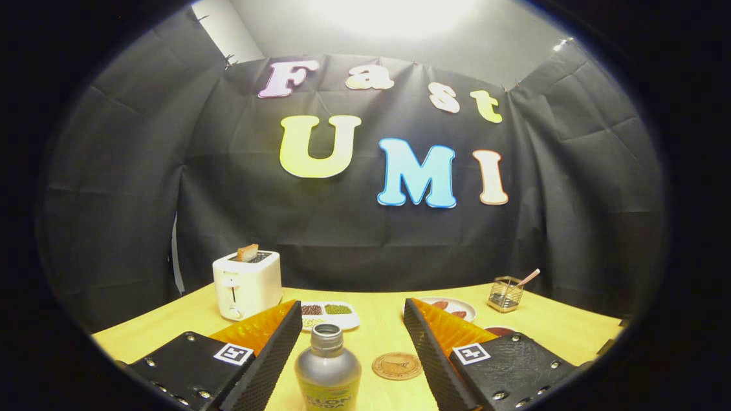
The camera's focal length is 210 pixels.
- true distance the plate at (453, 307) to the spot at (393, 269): 26.7 cm
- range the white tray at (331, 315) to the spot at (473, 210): 68.3 cm
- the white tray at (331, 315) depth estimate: 41.1 cm
